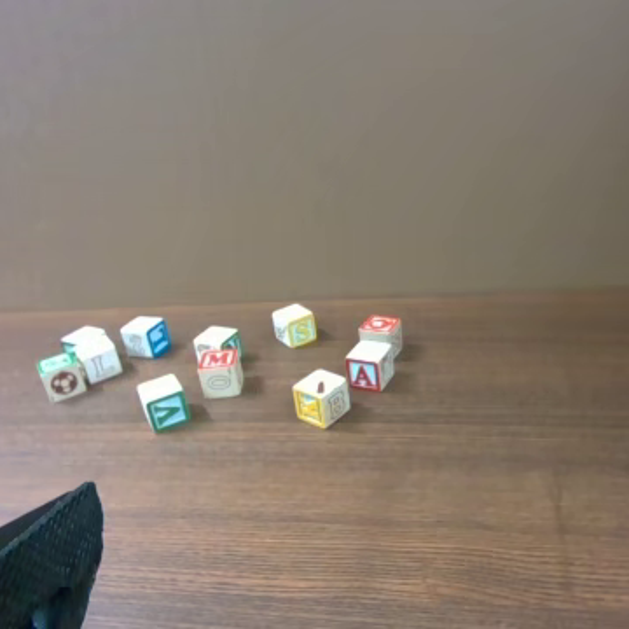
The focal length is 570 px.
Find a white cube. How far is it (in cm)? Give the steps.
Location: (219, 364)
Endpoints: (220, 350), (220, 397)
Apparent span = 397 - 350 = 47 px
True span ≈ 3.9 cm
Distance = focal length · true span / apparent span = 570 · 3.9 / 47 = 47.3 cm
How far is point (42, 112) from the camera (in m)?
0.584
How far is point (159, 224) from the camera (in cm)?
62.7
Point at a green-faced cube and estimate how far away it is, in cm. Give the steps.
Location: (161, 392)
Endpoints: (155, 378), (171, 426)
Apparent span = √((171 - 155)² + (426 - 378)²) = 51 px
True span ≈ 4.0 cm
Distance = focal length · true span / apparent span = 570 · 4.0 / 51 = 44.7 cm
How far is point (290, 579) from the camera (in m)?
0.307
